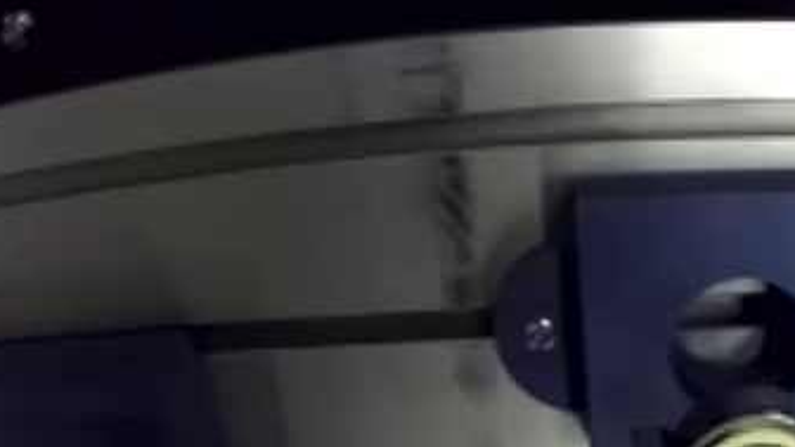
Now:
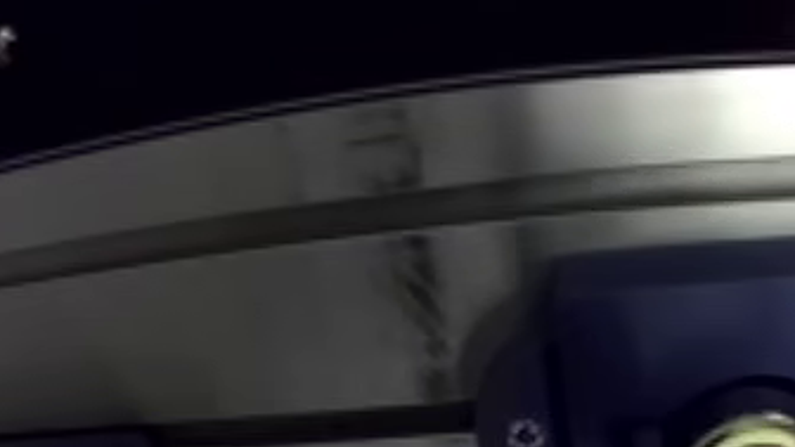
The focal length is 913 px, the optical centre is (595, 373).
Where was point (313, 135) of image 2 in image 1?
[368, 64]
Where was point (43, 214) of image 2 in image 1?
[114, 127]
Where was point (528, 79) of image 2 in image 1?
[553, 25]
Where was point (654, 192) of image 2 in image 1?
[661, 126]
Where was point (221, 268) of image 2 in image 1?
[275, 180]
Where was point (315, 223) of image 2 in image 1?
[363, 143]
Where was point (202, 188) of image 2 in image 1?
[264, 106]
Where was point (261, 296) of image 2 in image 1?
[310, 206]
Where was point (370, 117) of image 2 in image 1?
[419, 49]
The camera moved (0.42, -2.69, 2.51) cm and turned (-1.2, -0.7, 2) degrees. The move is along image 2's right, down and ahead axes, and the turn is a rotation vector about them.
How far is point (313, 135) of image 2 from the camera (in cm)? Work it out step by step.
Match in image 1: (368, 64)
Lens distortion: too large to triangulate
Depth ≈ 17.9 cm
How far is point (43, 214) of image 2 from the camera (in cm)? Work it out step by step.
Match in image 1: (114, 127)
Lens distortion: too large to triangulate
Depth ≈ 18.4 cm
